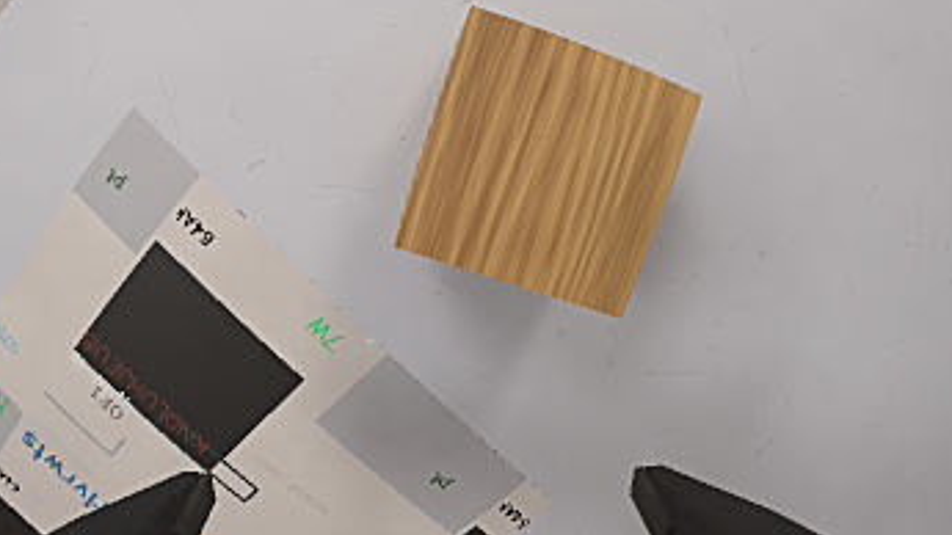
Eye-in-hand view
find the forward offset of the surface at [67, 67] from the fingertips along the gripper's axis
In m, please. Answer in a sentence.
Counting only the direction the gripper points, the surface at [67, 67] is ahead of the jaw tips by 0.078 m.

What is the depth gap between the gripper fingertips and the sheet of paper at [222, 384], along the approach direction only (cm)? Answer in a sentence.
The gripper's remaining advance to be level with the sheet of paper at [222, 384] is 7.6 cm.

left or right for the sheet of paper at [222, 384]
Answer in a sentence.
In the photo, the sheet of paper at [222, 384] is found to the left of the gripper.

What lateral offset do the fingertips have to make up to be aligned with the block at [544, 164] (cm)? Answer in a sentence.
Lining my fingers up with the block at [544, 164] takes a sideways move of 2.7 cm to the right.

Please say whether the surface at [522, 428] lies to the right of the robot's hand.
Yes

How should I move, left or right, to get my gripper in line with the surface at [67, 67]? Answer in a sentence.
The surface at [67, 67] is positioned to the gripper's left.

